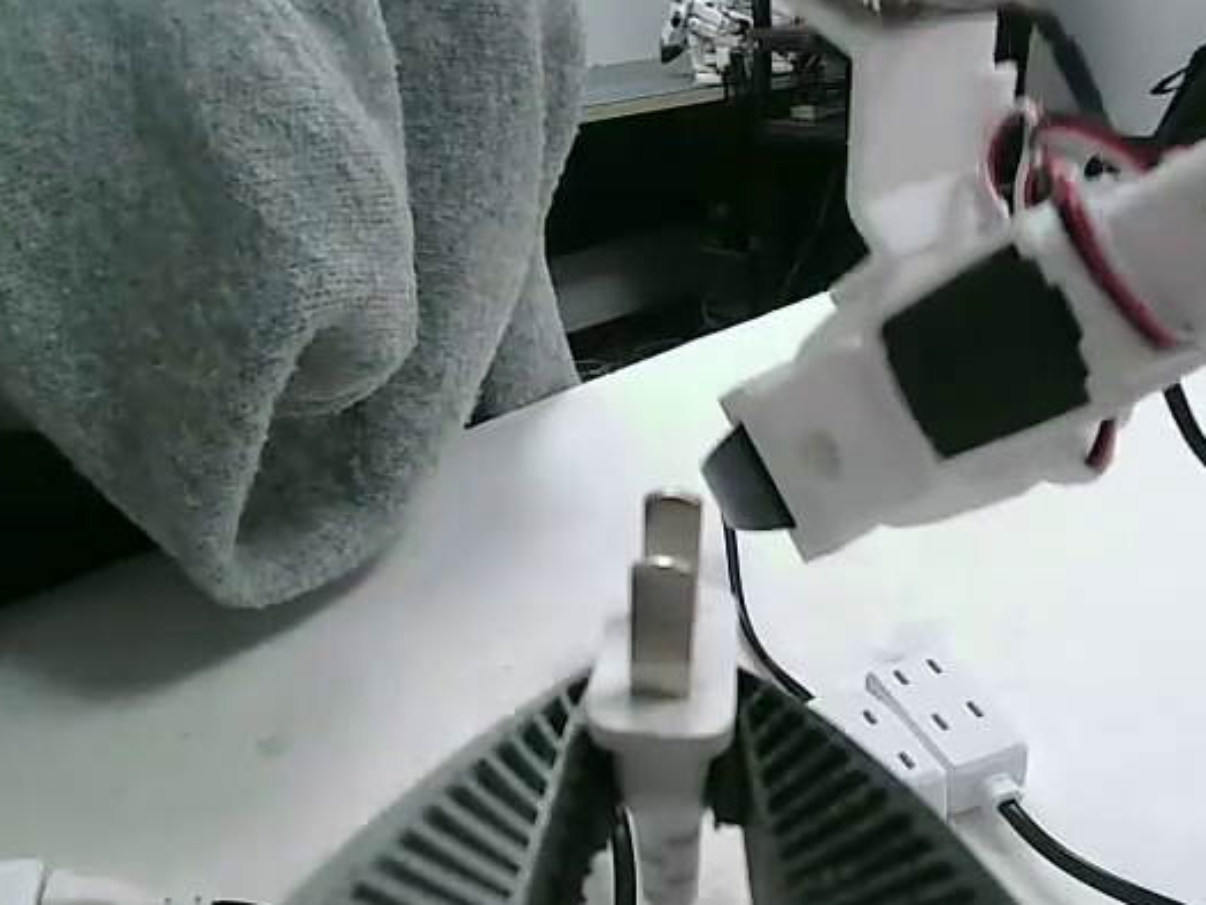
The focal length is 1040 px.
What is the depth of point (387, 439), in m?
0.385
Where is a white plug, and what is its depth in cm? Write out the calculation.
Pixel: (665, 678)
Opposite edges: (589, 686), (735, 719)
Span in pixels = √((735 − 589)² + (719 − 686)²) = 150 px
Physical span ≈ 1.7 cm
Depth = focal length × physical span ÷ span in pixels = 1040 × 1.7 ÷ 150 = 11.8 cm
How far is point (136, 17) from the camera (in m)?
0.298
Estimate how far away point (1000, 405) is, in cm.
18.2
